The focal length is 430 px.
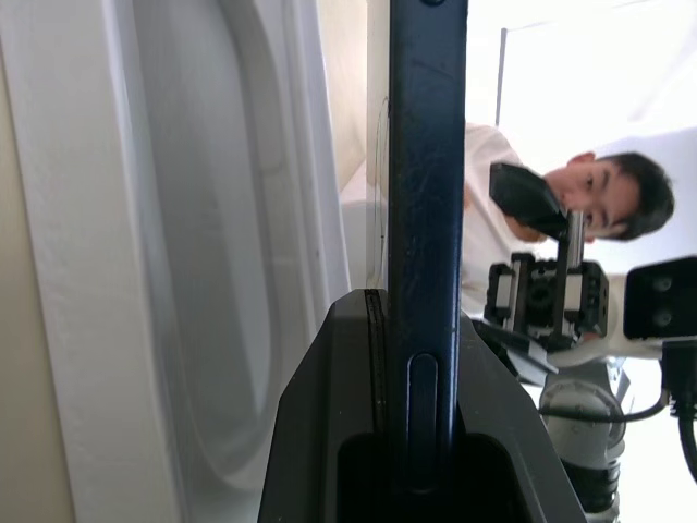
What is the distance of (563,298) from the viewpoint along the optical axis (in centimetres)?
22.7

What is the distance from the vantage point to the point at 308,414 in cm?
6.3

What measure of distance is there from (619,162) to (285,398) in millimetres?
1025

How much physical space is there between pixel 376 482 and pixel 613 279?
0.729ft

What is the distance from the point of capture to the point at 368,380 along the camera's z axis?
0.066m

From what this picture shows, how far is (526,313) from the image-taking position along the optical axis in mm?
245

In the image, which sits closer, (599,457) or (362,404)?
(362,404)

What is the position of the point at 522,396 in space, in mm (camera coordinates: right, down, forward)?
(27, 21, 67)

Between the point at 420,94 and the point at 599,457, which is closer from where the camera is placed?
the point at 420,94

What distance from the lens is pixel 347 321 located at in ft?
0.248

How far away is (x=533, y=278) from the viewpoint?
24.8cm

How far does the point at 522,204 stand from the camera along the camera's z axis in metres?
0.223

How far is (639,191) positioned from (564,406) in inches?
30.29

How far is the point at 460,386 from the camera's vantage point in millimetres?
66

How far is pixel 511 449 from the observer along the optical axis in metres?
0.056

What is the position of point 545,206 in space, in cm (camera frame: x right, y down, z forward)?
(10.3, -3.1, 22.4)

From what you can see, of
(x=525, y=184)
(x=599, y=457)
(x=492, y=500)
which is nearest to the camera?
(x=492, y=500)

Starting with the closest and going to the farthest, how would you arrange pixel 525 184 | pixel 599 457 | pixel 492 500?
1. pixel 492 500
2. pixel 525 184
3. pixel 599 457

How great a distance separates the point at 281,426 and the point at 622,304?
22.3 centimetres

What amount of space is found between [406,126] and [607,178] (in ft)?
3.219

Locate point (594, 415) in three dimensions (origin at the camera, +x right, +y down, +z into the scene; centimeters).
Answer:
(17.2, 10.7, 29.9)

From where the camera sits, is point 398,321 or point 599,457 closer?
point 398,321

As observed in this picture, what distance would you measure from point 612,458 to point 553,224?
216mm
